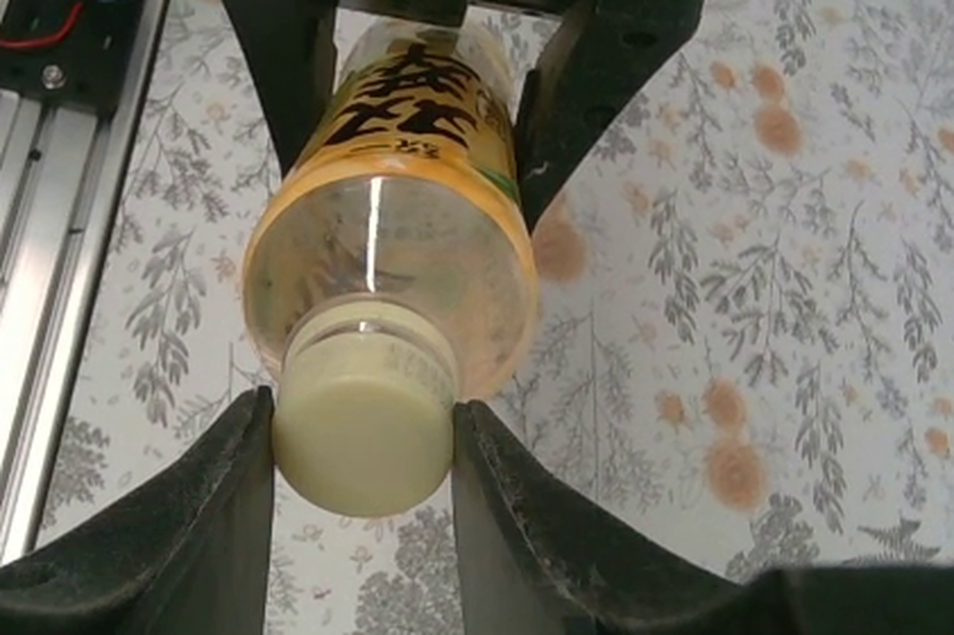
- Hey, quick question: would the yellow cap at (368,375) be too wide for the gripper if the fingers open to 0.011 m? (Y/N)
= Y
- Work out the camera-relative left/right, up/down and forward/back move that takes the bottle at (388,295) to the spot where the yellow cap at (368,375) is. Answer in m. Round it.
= 0.00 left, 0.01 down and 0.03 back
